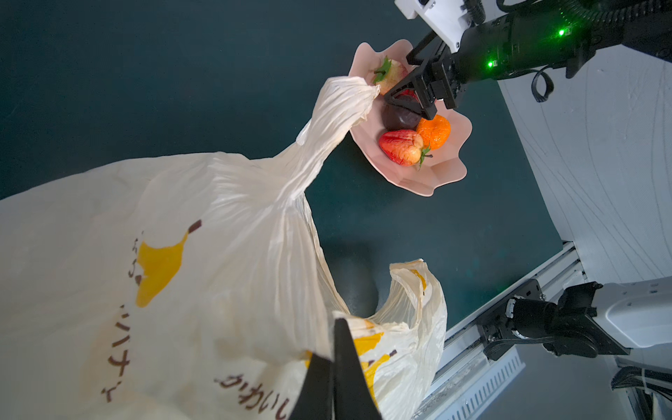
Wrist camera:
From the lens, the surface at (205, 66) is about 315 mm away.
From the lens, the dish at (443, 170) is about 392 mm away.
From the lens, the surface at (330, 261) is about 332 mm away.
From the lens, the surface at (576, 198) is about 575 mm away.
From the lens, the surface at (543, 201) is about 578 mm away.
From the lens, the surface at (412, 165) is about 382 mm away.
